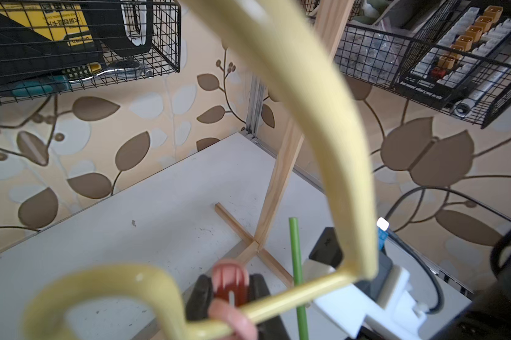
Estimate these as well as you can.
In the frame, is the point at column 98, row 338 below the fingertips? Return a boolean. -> True.
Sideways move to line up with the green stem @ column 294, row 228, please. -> The lateral shift required before the jaws line up with the green stem @ column 294, row 228 is 41 mm to the right.
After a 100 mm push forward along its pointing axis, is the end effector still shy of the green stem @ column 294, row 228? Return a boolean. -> false
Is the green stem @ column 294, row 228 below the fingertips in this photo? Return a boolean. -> False.
